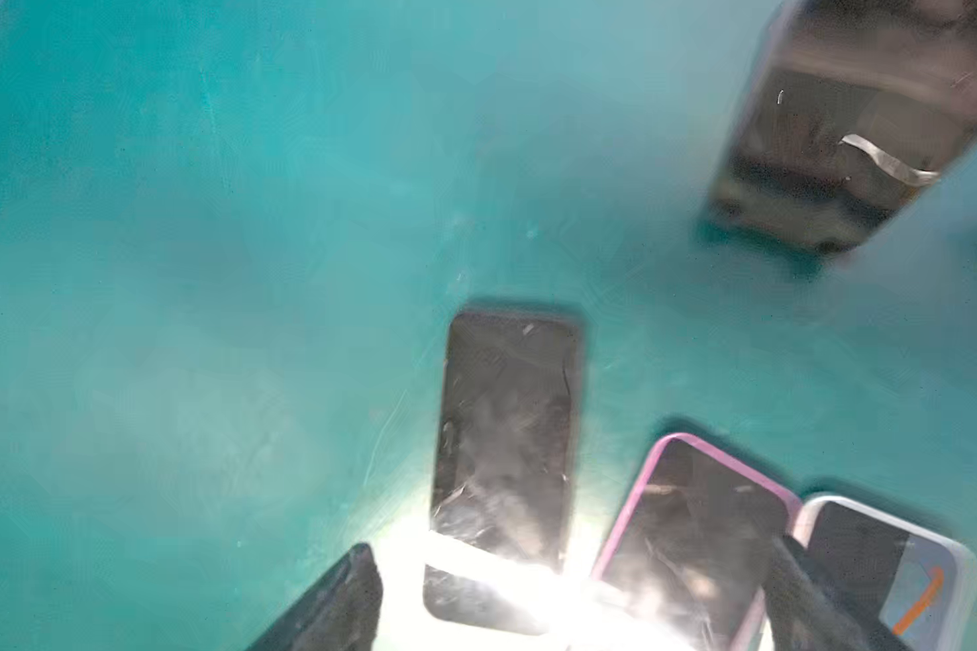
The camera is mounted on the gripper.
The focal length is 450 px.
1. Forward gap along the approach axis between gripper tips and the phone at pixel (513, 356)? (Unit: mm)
Around 142 mm.
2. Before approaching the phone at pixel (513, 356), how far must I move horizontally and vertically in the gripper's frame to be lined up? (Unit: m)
0.024 m left, 0.029 m down.
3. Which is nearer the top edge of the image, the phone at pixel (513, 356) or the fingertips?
The phone at pixel (513, 356).
